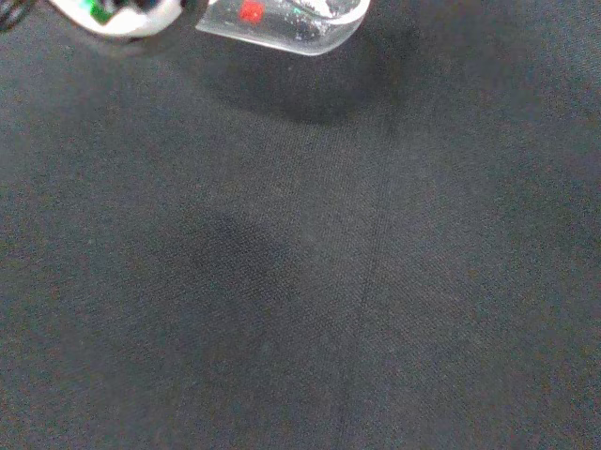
Input: The spot at pixel (335,264) — depth?
Output: 156 millimetres.
Input: I need to know if the spot at pixel (264,211) is closer than 200 millimetres to the camera.
Output: Yes.
Input: Work out how far the spot at pixel (520,320) is from the spot at pixel (335,264).
Output: 53 millimetres.
Input: The spot at pixel (441,396) from the spot at pixel (264,211), distance?
Output: 67 millimetres.
Input: Tell me the distance from the camera to the spot at pixel (520,320).
Output: 157 millimetres.
Input: distance from camera to the spot at pixel (136,203)?
Output: 155 millimetres.
Input: Quick one: depth of the spot at pixel (378,41)?
Output: 184 millimetres.
